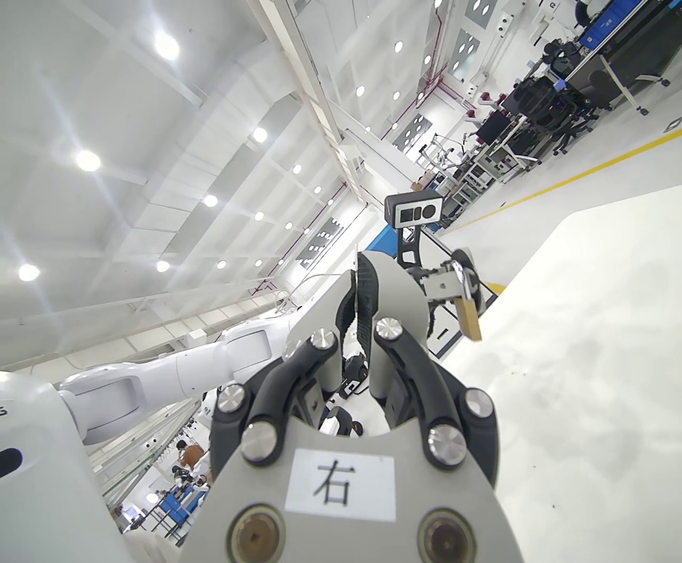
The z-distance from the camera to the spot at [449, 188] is 5861mm.
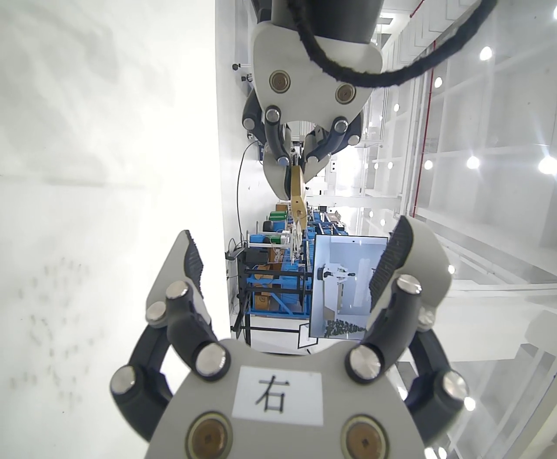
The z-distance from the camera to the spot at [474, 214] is 3289mm.
